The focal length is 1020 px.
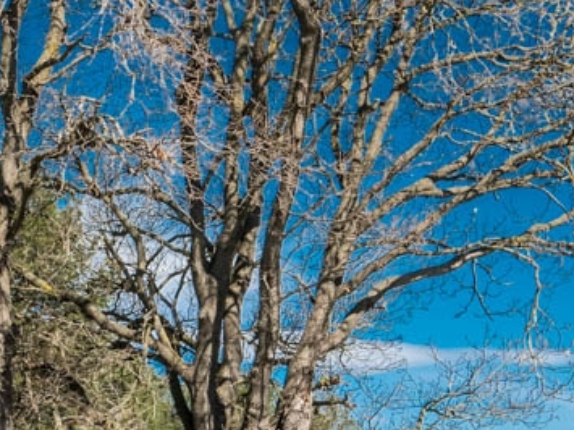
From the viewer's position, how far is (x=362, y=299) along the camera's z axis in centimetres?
837

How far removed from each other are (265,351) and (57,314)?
1.90 meters

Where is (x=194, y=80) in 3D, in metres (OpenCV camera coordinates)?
(-0.68, -0.98, 7.60)

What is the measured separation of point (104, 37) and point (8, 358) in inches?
95.2

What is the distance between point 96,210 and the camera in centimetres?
803

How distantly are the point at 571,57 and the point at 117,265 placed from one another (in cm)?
400

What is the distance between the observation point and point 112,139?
6.75m

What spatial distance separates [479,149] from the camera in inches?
331

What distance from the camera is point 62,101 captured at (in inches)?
278

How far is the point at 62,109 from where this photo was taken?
7095 mm

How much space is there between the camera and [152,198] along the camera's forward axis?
296 inches

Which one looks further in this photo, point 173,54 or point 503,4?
point 503,4

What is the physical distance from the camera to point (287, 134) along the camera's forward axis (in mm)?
7496

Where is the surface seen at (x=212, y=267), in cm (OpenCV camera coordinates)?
(-61, 43, 825)

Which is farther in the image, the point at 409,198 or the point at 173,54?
the point at 409,198

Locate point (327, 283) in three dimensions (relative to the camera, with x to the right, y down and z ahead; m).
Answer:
(0.31, 0.54, 7.99)

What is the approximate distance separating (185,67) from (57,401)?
3231 millimetres

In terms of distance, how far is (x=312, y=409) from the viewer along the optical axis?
8125mm

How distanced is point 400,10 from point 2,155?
3358 millimetres

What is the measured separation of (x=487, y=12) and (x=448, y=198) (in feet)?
4.96
